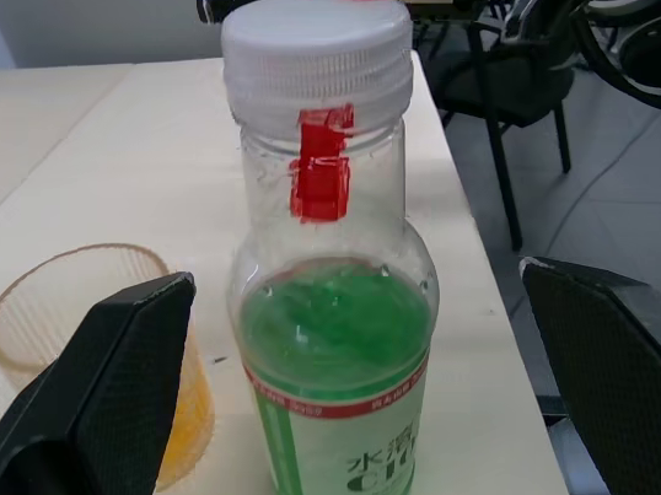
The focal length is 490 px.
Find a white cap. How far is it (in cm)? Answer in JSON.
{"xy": [308, 49], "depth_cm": 8.4}
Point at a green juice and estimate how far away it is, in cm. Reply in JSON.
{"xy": [308, 335], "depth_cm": 13.1}
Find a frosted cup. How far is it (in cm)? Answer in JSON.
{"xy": [33, 319], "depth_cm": 19.3}
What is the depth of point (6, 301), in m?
0.187
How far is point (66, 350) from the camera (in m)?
0.067
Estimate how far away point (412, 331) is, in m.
0.135
